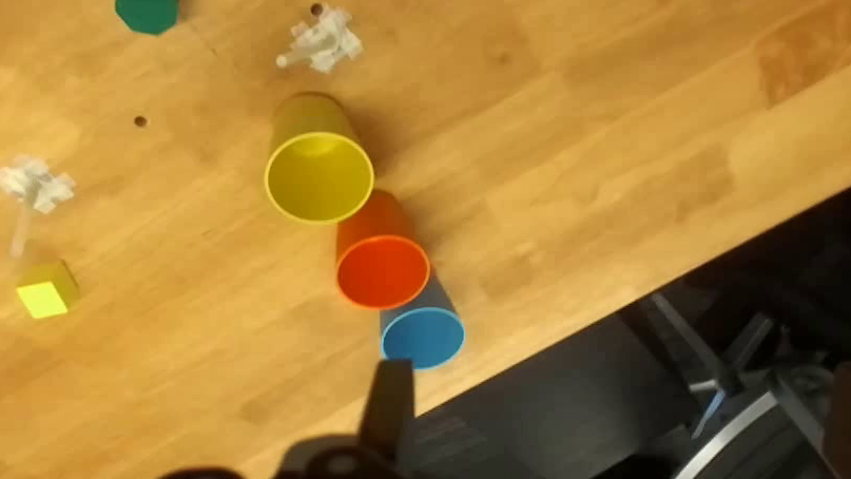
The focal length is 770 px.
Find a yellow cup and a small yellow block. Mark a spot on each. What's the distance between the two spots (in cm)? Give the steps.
Yellow cup: pixel (317, 173), depth ≈ 61.1 cm
Small yellow block: pixel (45, 289), depth ≈ 63.0 cm
Difference across the image ≈ 24.3 cm
Depth difference = 63.0 − 61.1 = 1.9 cm
Distance = √(difference across the image² + depth difference²) = √(24.3² + 1.9²) = 24.4 cm
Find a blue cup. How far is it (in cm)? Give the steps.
Position in the image: (416, 331)
Opposite edges: (385, 358), (453, 309)
Size in pixels = √((453 − 385)² + (358 − 309)²) = 84 px
Real size ≈ 7.8 cm
Depth = focal length × real size / size in pixels = 770 × 7.8 / 84 = 71.5 cm
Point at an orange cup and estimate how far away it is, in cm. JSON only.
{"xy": [383, 268], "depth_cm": 68.7}
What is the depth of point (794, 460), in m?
1.571
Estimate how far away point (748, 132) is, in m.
0.722
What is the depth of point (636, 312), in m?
1.375
